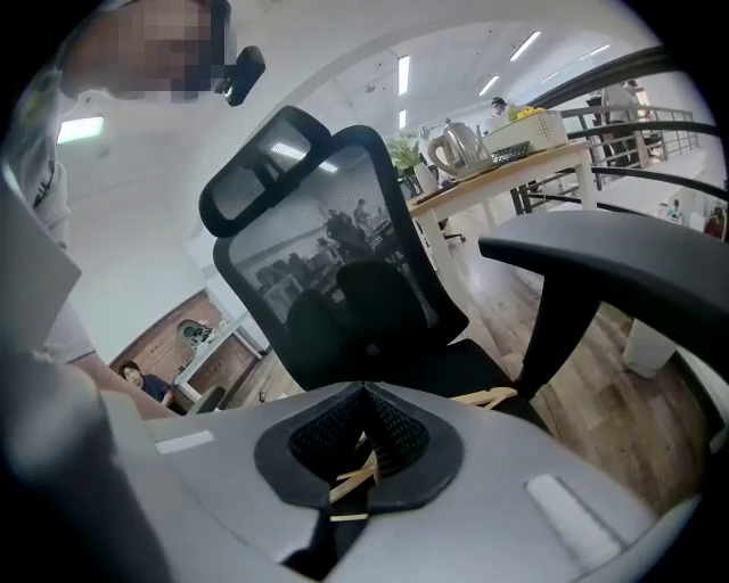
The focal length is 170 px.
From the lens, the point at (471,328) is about 37 in away.
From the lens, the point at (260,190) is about 13 in away.
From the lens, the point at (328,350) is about 16 in away.
